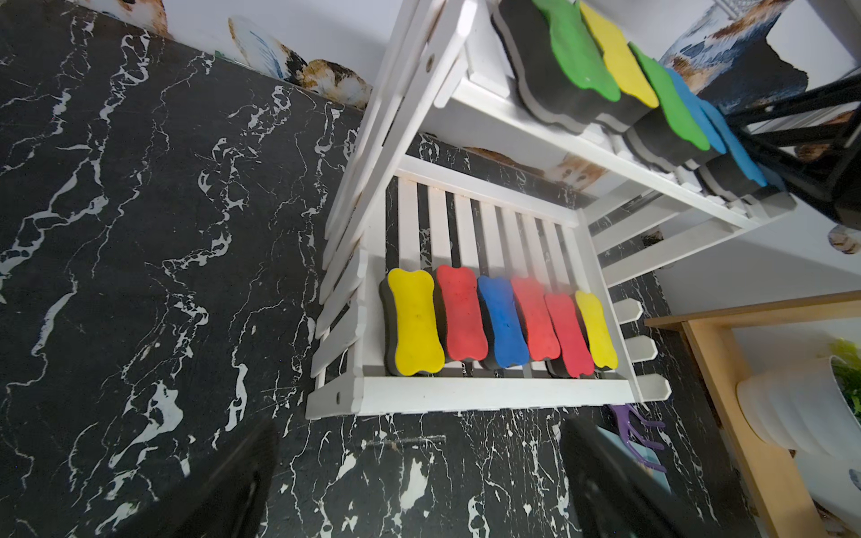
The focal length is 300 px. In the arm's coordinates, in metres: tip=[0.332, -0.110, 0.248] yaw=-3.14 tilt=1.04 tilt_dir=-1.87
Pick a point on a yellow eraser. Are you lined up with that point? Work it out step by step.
Yellow eraser: at (602, 350)
Where the gripper would land if lowered vertically: (307, 437)
Error right in the picture ≈ 0.234 m
Error up in the picture ≈ 0.067 m
Picture right, in the arm's axes = (cos(yaw), sin(yaw)) = (cos(-3.14), sin(-3.14)) = (-1.000, -0.002)
Picture up, in the arm's axes = (-sin(yaw), cos(yaw)) = (0.002, -1.000)
Move = error right × picture right + error up × picture up = 0.234 × (-1.000, -0.002) + 0.067 × (0.002, -1.000) = (-0.234, -0.067) m
New position = tip + move = (0.332, -0.110) + (-0.234, -0.067) = (0.098, -0.177) m
Length of the move = √((-0.234)² + (-0.067)²) = 0.243 m
Lined up (within 0.02 m)? 0.243 ≥ 0.02, so no
